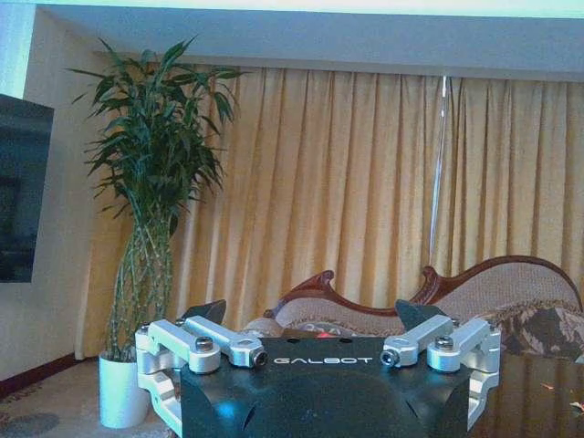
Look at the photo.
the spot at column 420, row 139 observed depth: 255 centimeters
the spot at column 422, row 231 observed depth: 248 centimeters
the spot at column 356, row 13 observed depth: 187 centimeters
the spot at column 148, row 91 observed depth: 197 centimeters
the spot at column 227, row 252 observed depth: 262 centimeters
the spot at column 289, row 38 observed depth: 218 centimeters
